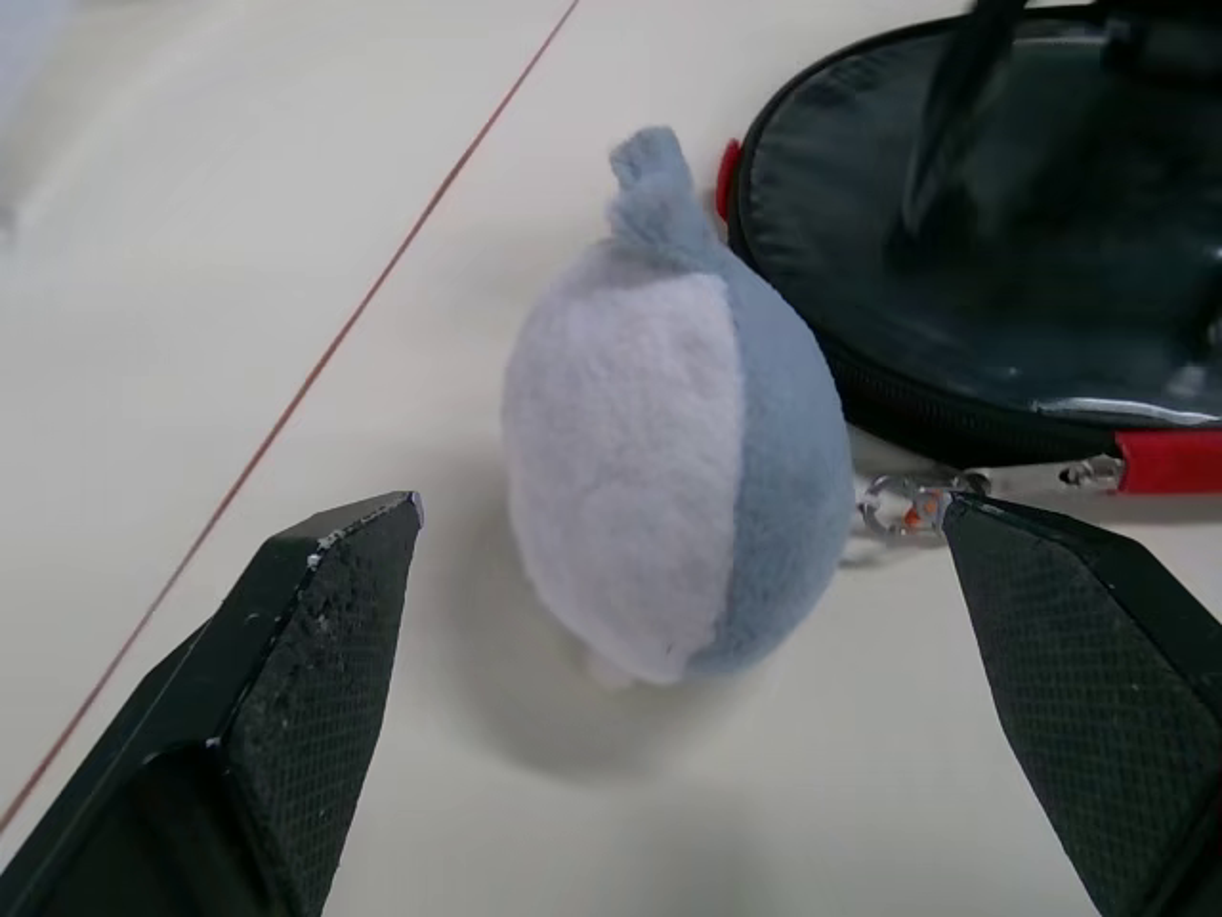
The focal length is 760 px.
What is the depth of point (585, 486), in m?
0.12
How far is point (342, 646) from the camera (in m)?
0.07
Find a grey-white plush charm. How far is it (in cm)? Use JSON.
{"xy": [671, 509], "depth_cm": 11.6}
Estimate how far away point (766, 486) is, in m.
0.11
